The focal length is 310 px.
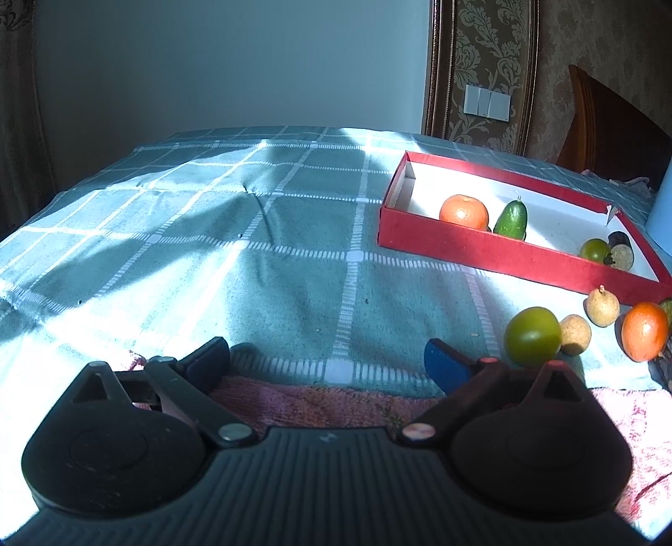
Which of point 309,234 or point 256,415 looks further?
point 309,234

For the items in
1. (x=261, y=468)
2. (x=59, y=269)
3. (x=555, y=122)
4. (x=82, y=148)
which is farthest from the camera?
(x=555, y=122)

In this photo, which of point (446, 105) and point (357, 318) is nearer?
point (357, 318)

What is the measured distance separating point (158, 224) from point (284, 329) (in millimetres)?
187

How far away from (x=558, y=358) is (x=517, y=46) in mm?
993

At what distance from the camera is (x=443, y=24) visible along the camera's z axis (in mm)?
608

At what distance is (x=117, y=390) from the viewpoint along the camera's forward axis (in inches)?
2.59

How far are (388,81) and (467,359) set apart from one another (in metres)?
0.844

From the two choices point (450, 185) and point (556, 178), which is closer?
point (450, 185)

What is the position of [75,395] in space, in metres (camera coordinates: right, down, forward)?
(-0.069, 0.036, 0.059)

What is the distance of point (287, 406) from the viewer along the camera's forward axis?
4.41 inches

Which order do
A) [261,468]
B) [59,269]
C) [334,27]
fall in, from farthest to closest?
1. [334,27]
2. [59,269]
3. [261,468]

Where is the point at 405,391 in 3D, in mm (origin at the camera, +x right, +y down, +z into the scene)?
(37, 60, 137)

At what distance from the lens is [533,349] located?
0.440ft

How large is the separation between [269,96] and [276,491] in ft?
2.919

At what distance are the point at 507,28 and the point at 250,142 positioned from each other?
84.8 centimetres

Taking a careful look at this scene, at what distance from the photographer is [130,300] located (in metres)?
0.182

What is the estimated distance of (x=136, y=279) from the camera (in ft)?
0.657

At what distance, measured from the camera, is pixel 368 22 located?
646 mm

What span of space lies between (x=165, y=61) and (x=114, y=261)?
0.774 m

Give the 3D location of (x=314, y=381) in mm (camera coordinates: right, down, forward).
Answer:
(-6, 56, 143)

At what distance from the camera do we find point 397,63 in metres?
0.714

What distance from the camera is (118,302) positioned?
0.590 feet
